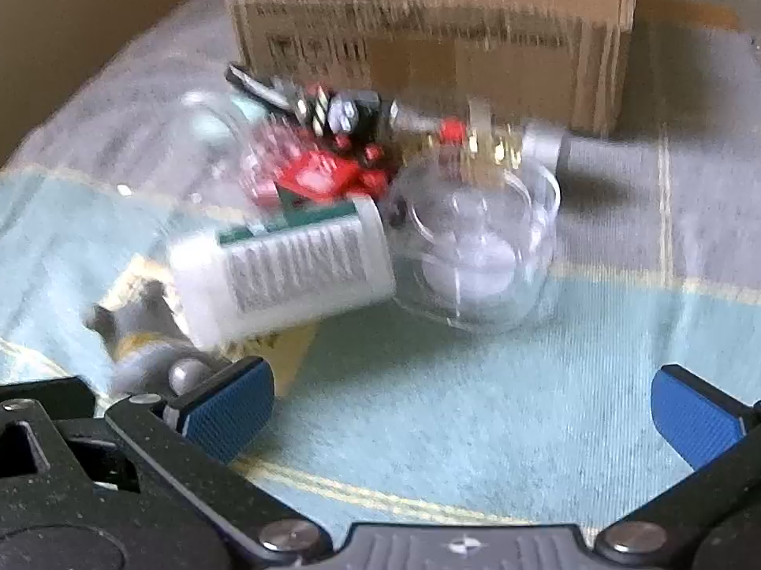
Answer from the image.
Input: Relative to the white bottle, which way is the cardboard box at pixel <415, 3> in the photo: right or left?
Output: right
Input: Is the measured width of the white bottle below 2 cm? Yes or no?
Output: No.
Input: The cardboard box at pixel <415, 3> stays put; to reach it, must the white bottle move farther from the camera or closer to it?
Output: farther
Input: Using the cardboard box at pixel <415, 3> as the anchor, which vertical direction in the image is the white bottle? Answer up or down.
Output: down
